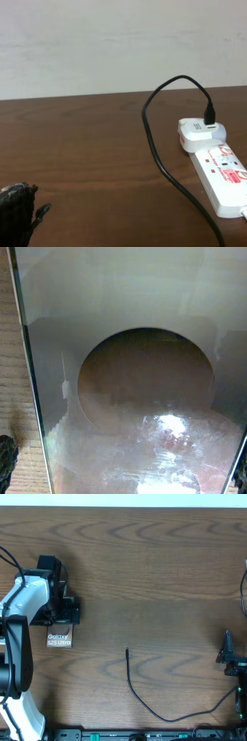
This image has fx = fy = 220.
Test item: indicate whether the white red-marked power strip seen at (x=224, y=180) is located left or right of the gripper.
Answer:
right
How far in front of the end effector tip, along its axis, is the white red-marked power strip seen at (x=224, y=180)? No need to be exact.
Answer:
165 mm
